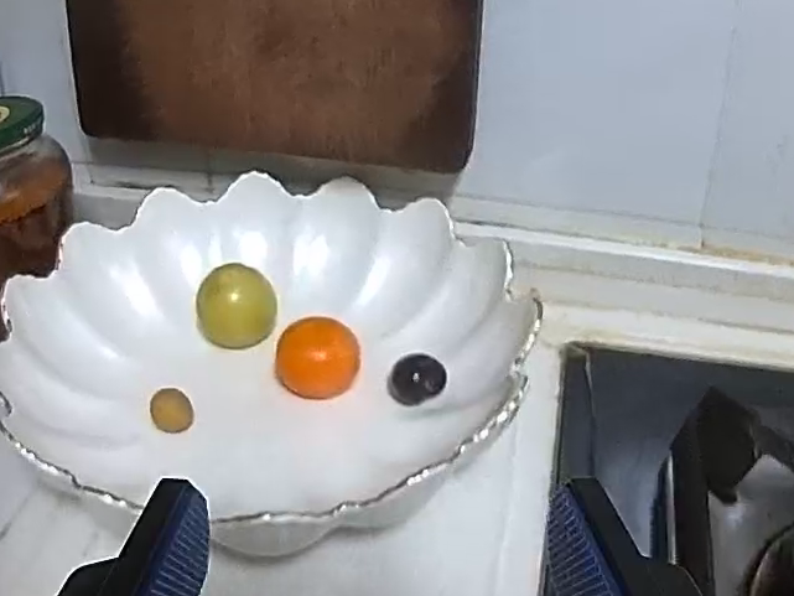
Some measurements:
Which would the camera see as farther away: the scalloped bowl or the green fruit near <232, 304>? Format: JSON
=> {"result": "green fruit"}
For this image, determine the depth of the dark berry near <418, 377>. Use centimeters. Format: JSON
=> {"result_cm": 39.4}
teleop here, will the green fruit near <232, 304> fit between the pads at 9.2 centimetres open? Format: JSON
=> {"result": true}
